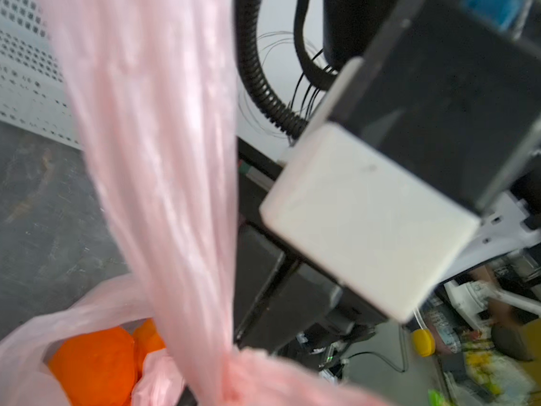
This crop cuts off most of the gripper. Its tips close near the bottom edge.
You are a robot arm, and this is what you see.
Operator: Which way to the orange at (92, 364) from the tool tip, left or right?
A) right
B) left
Robot: B
Operator: What forward advance puts the fingertips level with the orange at (92, 364)?
A) 62 mm
B) 33 mm
C) 117 mm
Robot: C
